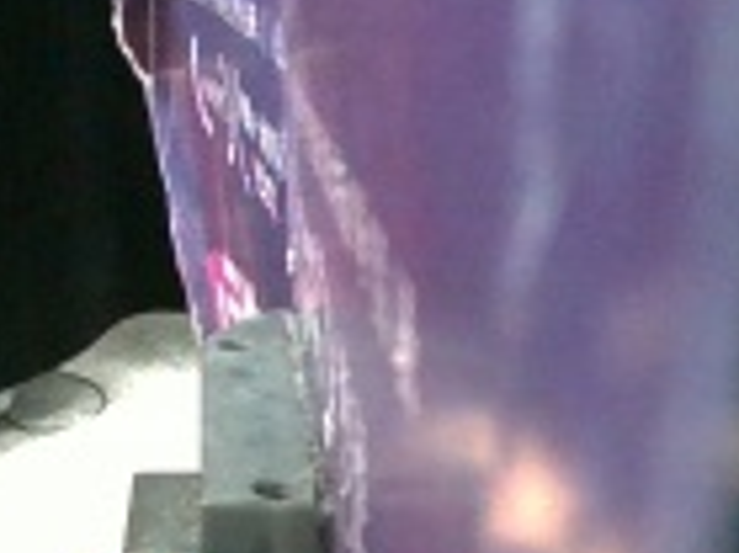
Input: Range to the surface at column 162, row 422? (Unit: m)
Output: It's roughly 0.677m from the lens.
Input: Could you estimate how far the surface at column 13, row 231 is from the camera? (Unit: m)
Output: 1.638m or so.
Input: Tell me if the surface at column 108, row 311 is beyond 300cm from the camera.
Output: No
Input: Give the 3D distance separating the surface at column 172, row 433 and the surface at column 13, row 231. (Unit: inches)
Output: My estimate is 42.0in.
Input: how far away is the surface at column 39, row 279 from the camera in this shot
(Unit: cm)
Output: Approximately 170.2cm.
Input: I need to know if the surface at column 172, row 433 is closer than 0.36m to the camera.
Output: No
